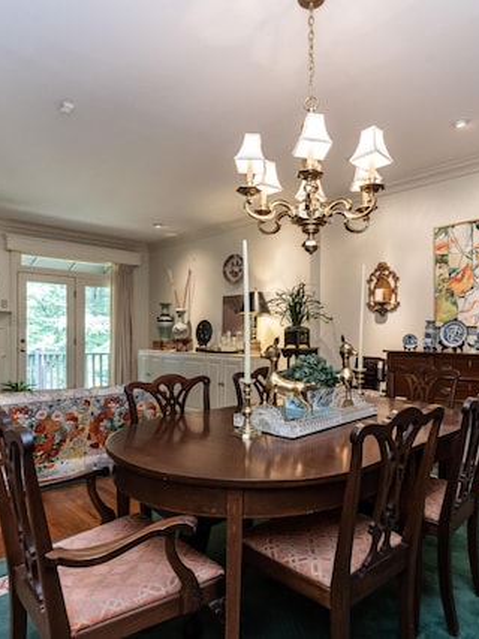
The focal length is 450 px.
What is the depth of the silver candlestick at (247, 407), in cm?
185.5
